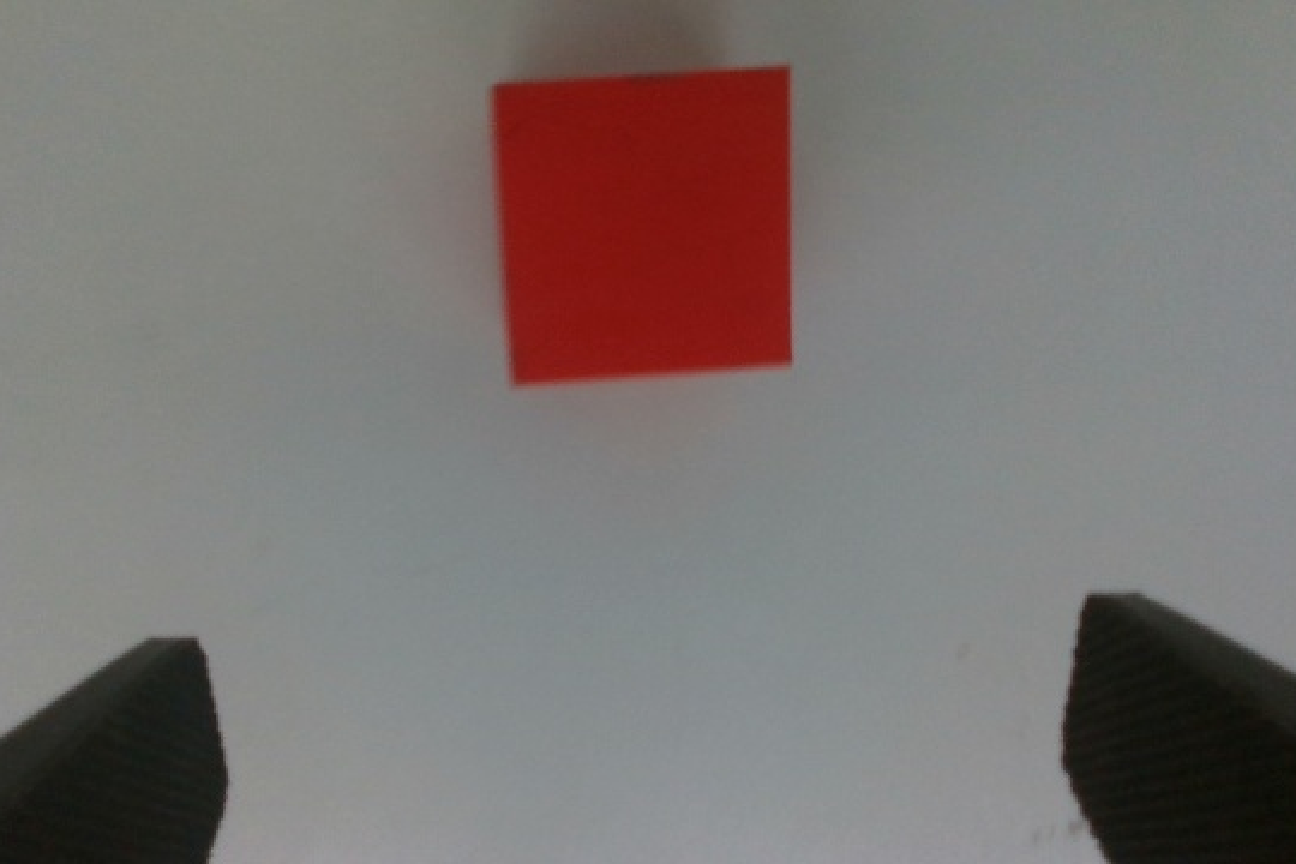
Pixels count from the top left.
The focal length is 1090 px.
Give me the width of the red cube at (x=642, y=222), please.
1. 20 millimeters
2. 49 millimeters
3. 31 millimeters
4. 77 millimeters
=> 2
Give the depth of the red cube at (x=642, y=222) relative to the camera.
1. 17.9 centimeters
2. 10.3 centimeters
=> 1
